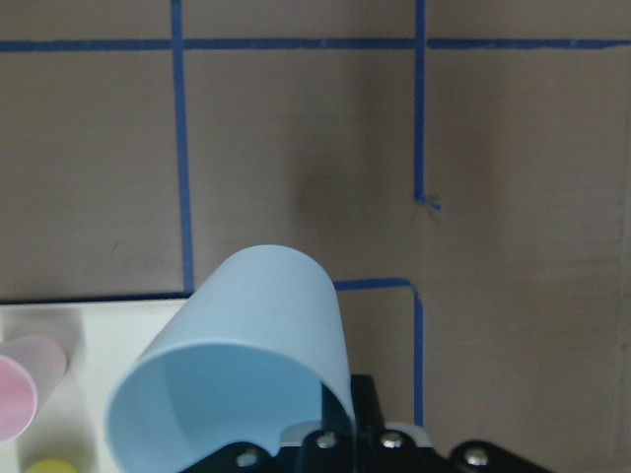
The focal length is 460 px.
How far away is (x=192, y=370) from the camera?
0.182m

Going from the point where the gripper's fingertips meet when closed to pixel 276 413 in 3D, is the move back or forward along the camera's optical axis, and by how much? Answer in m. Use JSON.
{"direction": "forward", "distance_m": 0.025}

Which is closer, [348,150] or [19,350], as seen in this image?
[19,350]

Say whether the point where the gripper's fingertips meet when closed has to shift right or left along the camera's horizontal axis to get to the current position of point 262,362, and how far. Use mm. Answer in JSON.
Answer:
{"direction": "left", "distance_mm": 35}

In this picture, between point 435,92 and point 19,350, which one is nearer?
point 19,350

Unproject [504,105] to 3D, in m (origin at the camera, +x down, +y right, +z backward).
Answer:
(-0.145, 0.203, -0.499)

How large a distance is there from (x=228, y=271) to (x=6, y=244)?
370mm

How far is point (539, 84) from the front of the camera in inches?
19.75

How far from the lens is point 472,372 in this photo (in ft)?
1.654

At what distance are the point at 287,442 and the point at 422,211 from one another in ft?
1.312

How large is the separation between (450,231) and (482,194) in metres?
0.055

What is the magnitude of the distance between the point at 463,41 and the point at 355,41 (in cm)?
11.5

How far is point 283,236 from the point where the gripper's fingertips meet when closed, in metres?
0.323

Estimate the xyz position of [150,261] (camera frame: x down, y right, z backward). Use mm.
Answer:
(23, -166, -452)

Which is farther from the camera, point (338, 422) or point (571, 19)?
point (571, 19)

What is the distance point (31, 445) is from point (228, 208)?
0.292 metres

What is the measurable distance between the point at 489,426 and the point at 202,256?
1.192 ft

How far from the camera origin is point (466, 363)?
50.3cm

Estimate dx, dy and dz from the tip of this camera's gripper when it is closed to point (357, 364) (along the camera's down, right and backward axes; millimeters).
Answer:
(75, 29, -323)

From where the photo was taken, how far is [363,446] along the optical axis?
0.118 metres

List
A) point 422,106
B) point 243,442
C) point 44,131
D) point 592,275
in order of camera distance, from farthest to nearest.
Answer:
point 592,275, point 422,106, point 44,131, point 243,442

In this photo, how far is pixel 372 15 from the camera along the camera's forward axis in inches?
18.59

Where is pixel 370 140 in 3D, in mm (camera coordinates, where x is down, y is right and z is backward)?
(-103, 55, -481)

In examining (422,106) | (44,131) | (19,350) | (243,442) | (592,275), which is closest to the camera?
(243,442)

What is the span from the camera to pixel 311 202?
0.475 meters

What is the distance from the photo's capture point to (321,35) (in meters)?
0.467

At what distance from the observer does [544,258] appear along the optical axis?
51.4 cm
